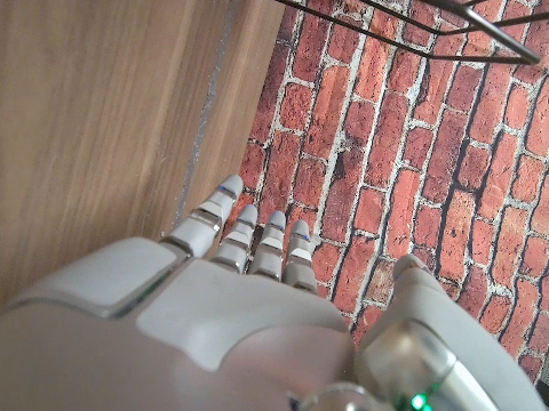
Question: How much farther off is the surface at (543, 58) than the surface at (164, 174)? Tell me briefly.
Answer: 27.5 centimeters, approximately.

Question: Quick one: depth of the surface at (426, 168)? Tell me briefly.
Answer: I'd say 53.3 centimeters.

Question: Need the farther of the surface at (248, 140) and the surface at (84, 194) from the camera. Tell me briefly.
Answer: The surface at (248, 140) sits farther back.

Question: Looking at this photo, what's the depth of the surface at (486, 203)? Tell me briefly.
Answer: Its depth is about 52.8 centimeters.

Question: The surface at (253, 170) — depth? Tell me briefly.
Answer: Around 53.9 centimeters.

